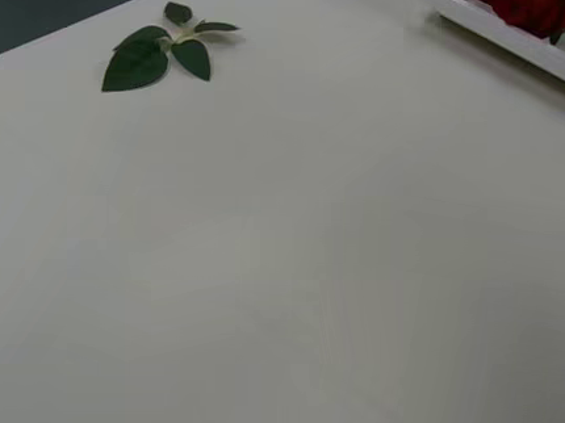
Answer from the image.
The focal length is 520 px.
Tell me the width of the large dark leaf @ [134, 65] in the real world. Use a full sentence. The width of the large dark leaf @ [134, 65] is 0.054 metres.
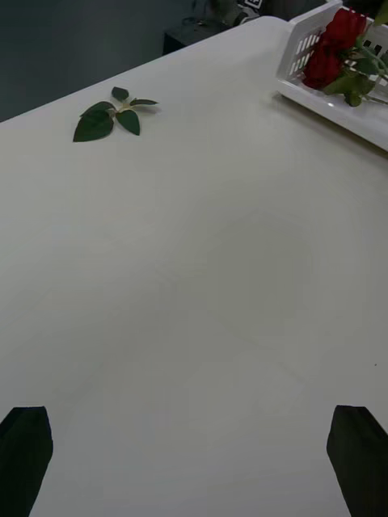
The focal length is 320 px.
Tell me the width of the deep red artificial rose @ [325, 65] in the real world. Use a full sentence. The width of the deep red artificial rose @ [325, 65] is 0.067 metres.
